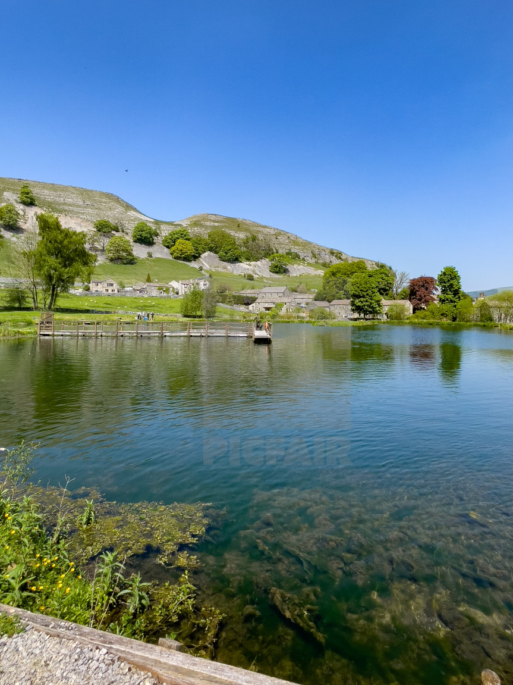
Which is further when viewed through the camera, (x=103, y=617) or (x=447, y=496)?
(x=447, y=496)

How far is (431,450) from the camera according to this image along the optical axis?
1360 centimetres

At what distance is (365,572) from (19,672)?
18.1 ft

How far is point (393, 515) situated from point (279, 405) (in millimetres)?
11049

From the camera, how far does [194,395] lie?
22.4 m

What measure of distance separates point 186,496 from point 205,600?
383 cm

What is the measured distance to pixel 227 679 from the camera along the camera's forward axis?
3.97m

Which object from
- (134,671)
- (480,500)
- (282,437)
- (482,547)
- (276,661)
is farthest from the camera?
(282,437)

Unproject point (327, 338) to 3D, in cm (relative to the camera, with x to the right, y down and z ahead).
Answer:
(1153, -52, 6580)

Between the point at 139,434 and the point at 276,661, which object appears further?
the point at 139,434

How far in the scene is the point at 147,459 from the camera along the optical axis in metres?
12.9

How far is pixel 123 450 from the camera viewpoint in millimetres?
13680

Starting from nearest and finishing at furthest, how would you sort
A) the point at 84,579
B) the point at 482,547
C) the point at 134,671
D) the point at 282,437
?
the point at 134,671 < the point at 84,579 < the point at 482,547 < the point at 282,437

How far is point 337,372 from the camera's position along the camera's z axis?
30.7 meters

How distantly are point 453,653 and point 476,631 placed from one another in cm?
65

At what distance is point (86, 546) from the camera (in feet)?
26.7

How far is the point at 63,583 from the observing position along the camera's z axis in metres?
6.17

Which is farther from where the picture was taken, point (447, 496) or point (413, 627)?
point (447, 496)

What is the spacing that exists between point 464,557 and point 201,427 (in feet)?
35.0

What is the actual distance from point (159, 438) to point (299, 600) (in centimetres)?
916

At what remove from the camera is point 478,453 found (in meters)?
13.3

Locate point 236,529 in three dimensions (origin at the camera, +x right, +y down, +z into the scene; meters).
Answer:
(-0.41, 4.05, 8.92)

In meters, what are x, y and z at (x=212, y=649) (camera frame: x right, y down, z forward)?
(-0.59, 4.22, 5.71)
